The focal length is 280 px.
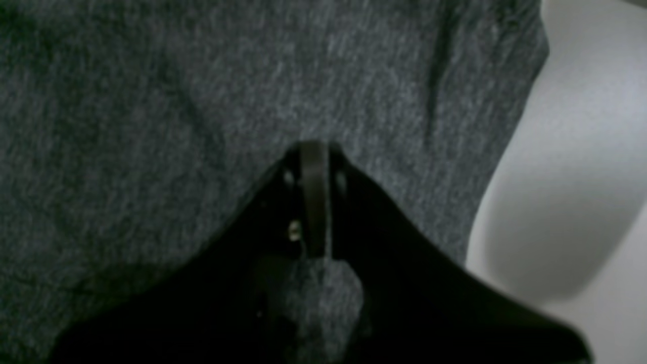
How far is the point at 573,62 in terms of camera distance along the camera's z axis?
0.132 metres

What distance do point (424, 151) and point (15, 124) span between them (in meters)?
0.179

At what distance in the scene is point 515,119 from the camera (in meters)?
0.131

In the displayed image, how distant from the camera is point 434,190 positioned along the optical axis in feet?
0.419

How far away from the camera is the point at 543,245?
0.136 m

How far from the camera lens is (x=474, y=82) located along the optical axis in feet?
0.425

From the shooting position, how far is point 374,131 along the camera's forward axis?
12.6 centimetres

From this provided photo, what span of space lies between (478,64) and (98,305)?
0.667 feet

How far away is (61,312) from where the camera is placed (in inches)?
4.61

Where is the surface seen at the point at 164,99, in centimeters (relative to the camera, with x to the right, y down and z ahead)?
(-6.9, -3.6, 11.9)

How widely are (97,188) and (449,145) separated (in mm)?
159

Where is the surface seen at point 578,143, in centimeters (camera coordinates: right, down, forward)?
(12.5, -1.9, 13.5)

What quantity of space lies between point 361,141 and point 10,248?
161mm

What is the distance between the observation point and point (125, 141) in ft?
0.392

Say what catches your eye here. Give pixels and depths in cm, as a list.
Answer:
- t-shirt [202, 101]: 12.0 cm
